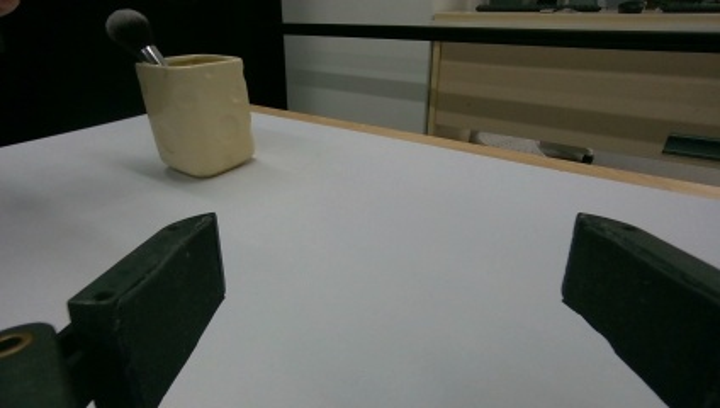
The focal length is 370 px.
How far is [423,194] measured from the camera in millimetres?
341

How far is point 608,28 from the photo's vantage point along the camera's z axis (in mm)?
1032

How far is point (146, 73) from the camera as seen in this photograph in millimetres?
339

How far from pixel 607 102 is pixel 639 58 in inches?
5.82

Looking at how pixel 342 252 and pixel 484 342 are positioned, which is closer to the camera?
pixel 484 342

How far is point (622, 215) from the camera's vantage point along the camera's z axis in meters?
0.307

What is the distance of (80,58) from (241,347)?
3.649 feet

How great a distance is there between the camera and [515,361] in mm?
181

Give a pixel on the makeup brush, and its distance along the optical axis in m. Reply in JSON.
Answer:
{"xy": [131, 31], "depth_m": 0.335}

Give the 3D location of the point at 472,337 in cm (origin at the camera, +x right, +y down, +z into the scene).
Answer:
(6.0, 7.1, 19.5)

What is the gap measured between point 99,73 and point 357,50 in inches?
37.29

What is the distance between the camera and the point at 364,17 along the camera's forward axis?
57.52 inches

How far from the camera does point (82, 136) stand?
0.504 metres

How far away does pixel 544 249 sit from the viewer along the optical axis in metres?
0.264

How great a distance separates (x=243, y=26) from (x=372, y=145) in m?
1.193

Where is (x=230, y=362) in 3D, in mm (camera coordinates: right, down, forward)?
(-64, 79, 181)

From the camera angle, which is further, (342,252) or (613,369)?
(342,252)

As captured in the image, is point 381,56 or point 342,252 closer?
point 342,252
